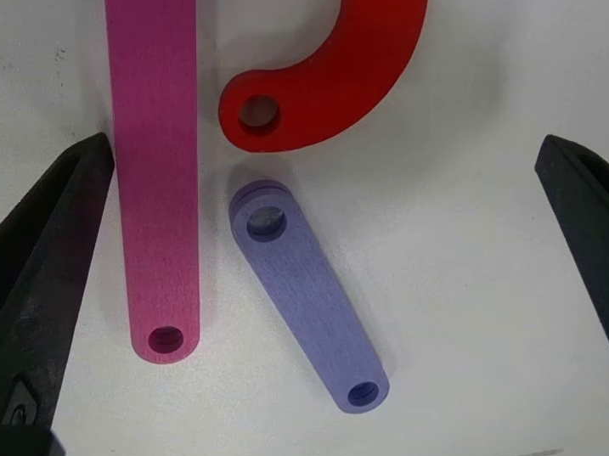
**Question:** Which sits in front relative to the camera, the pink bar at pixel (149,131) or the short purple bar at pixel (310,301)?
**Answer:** pink bar

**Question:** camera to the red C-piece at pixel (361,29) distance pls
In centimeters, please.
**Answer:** 12.4

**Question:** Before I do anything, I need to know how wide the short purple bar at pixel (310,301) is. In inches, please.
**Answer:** 0.7

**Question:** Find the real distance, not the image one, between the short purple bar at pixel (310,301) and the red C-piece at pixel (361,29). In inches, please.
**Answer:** 2.9

